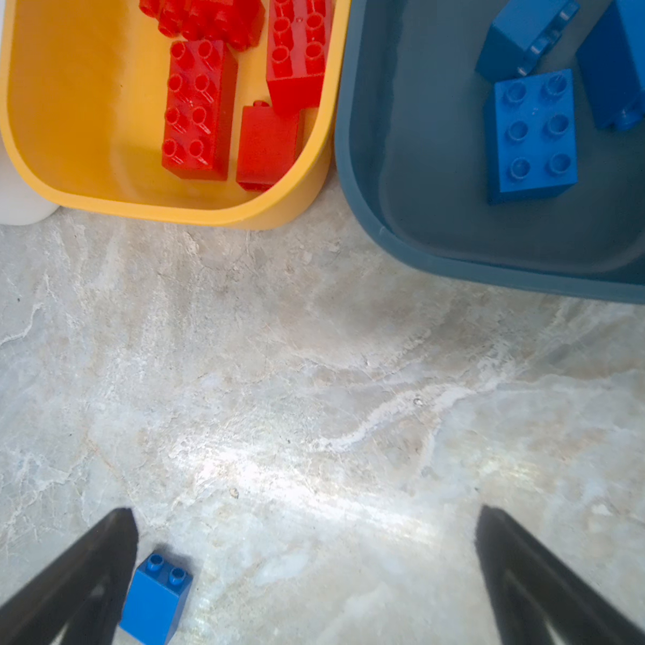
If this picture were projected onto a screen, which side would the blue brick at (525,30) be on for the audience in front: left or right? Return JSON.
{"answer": "right"}

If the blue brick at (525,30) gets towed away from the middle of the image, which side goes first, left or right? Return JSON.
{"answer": "right"}

